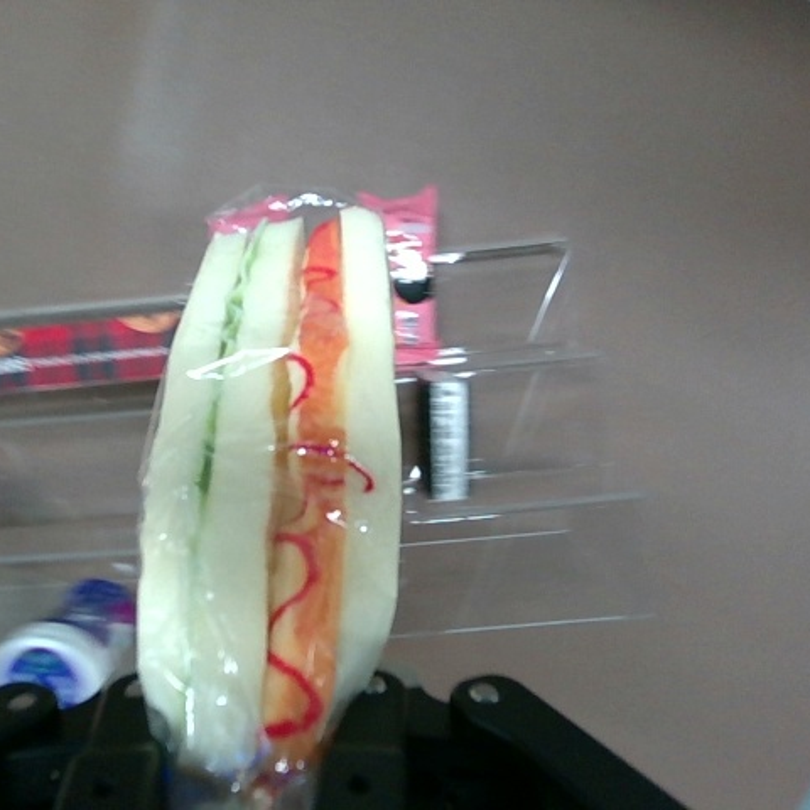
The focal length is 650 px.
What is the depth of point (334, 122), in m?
0.503
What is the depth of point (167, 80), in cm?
50.6
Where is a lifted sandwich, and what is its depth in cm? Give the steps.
Location: (270, 490)
Opposite edges: (143, 499), (401, 503)
Size in pixels = sqrt((401 - 143)**2 + (503 - 499)**2) = 258 px
Physical size ~ 4.8 cm
Depth = focal length * physical size / size in pixels = 650 * 4.8 / 258 = 12.1 cm
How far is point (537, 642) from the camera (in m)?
0.550
